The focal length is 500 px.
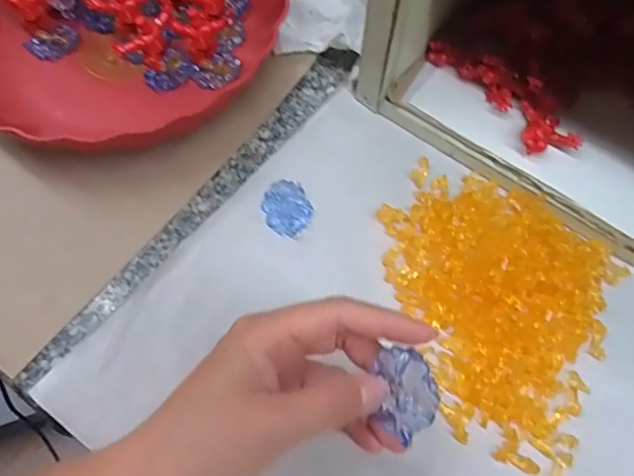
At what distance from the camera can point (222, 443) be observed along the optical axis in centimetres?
19.2

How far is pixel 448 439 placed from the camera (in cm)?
27.2

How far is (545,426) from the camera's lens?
0.903 ft

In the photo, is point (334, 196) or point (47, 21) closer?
point (334, 196)

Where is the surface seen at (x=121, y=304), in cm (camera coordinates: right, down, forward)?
(-11.6, 3.9, 29.7)

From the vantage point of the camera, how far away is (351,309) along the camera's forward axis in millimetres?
207

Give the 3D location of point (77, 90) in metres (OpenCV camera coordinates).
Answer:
(-0.172, -0.106, 0.359)

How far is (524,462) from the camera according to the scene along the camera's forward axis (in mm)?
265

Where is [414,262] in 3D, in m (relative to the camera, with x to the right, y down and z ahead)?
(0.061, 0.015, 0.312)

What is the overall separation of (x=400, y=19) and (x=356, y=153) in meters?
0.091

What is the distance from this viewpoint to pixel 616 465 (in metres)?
0.268

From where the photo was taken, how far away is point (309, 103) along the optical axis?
1.191 ft

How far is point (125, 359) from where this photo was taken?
287 mm

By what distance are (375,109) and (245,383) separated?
23.1cm

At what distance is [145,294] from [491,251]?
0.698ft

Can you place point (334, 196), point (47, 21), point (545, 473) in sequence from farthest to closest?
point (47, 21) > point (334, 196) > point (545, 473)

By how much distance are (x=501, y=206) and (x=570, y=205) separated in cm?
4.1

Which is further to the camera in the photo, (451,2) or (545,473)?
(451,2)

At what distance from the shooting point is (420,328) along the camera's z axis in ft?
0.680

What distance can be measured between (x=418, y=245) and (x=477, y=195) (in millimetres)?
55

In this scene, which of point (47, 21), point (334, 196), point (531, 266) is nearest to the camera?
point (531, 266)

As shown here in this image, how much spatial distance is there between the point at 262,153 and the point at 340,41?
0.094 meters
